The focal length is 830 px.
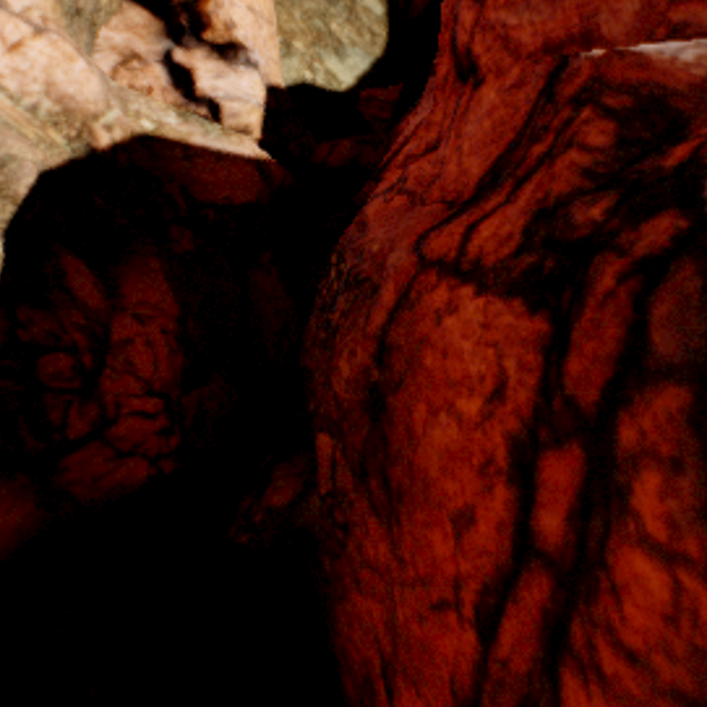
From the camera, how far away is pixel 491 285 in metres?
7.94

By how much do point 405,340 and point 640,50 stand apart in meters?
3.83

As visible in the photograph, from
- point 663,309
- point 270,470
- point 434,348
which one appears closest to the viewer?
point 663,309

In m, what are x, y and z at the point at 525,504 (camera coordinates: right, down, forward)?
(1.43, 1.20, 7.15)

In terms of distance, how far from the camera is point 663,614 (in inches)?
212

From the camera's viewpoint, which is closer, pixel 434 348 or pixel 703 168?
pixel 703 168

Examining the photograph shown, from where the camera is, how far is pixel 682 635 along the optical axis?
527cm

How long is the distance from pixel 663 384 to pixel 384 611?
571 cm

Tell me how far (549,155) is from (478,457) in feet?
9.65

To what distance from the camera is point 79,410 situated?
39.8 feet

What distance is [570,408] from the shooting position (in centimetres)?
669

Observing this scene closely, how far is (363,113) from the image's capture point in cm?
2027

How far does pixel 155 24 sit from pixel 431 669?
14.5 meters

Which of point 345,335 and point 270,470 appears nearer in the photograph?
point 345,335

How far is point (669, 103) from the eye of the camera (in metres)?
7.17

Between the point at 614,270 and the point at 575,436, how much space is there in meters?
1.34

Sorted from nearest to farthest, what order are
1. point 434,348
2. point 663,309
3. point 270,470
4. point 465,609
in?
point 663,309 < point 465,609 < point 434,348 < point 270,470

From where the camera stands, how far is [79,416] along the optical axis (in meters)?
12.1

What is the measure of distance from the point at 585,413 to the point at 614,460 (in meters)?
0.58

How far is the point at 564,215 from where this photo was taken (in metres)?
7.04

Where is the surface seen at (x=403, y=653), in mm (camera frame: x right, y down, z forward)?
(533, 3103, 9426)

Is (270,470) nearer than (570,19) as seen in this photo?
No

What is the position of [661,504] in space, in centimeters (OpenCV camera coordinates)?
(190, 89, 535)
